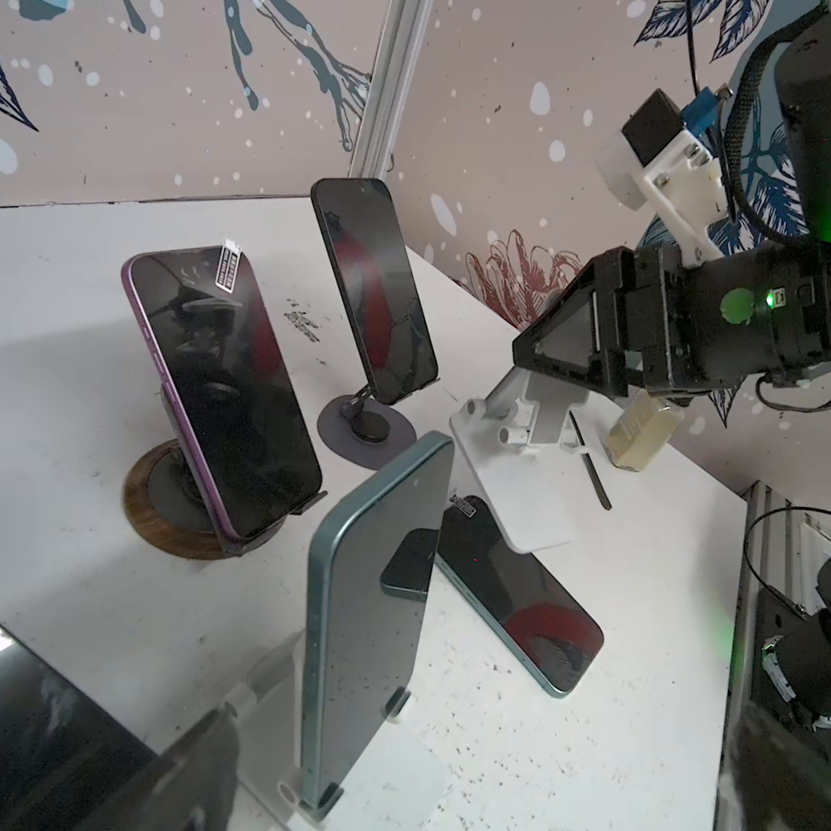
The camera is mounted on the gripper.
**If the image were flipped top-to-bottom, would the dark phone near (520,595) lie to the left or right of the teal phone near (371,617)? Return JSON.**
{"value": "right"}

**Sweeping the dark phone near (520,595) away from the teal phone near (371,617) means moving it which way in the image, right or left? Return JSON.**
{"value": "right"}

